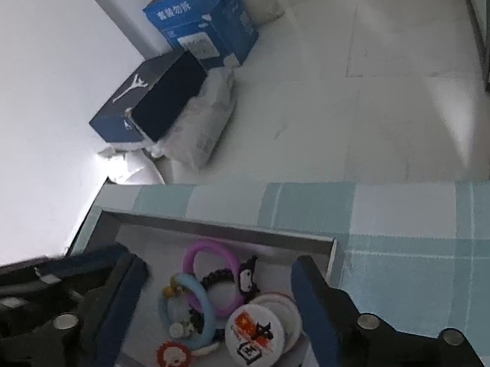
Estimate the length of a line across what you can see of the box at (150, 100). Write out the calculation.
True size ~ 39.6 cm
Edge pixels: (111, 145), (191, 54)
Size in pixels = sqrt((191 - 111)**2 + (145 - 54)**2) = 121 px
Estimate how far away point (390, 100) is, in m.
0.73
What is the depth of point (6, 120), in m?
0.75
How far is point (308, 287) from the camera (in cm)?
9.3
